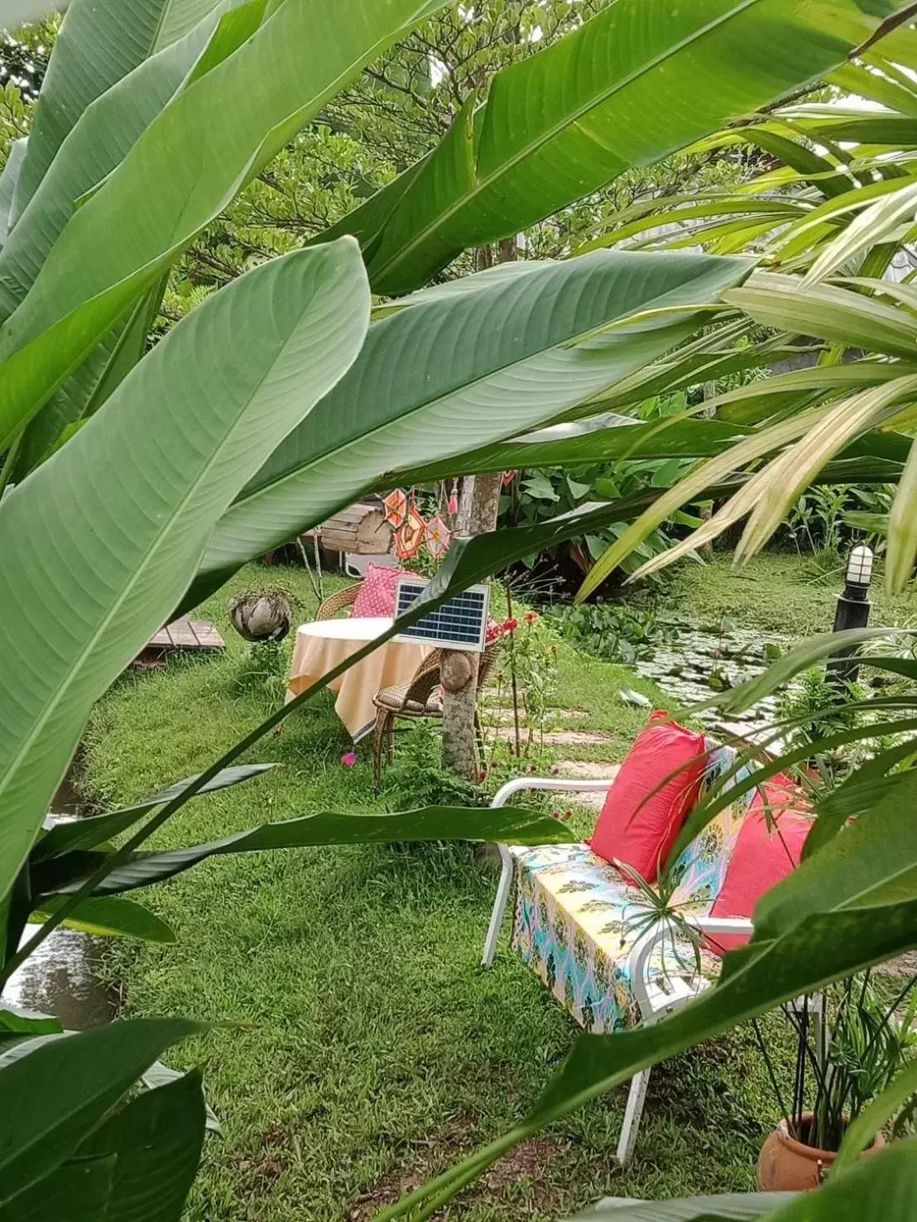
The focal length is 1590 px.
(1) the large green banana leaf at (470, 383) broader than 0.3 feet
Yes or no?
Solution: yes
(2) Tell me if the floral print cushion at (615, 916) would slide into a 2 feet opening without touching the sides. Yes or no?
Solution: yes
